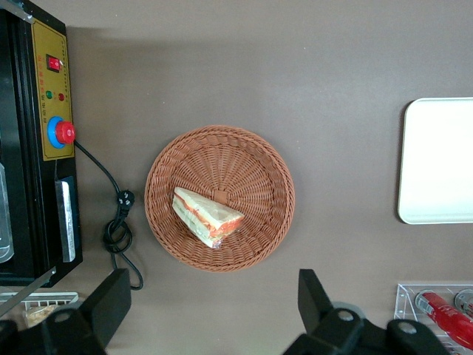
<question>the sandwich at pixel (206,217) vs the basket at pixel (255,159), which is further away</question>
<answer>the basket</answer>
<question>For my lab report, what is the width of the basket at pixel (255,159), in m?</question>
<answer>approximately 0.292 m</answer>
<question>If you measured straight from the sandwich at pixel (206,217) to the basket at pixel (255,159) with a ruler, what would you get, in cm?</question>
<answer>approximately 16.1 cm</answer>
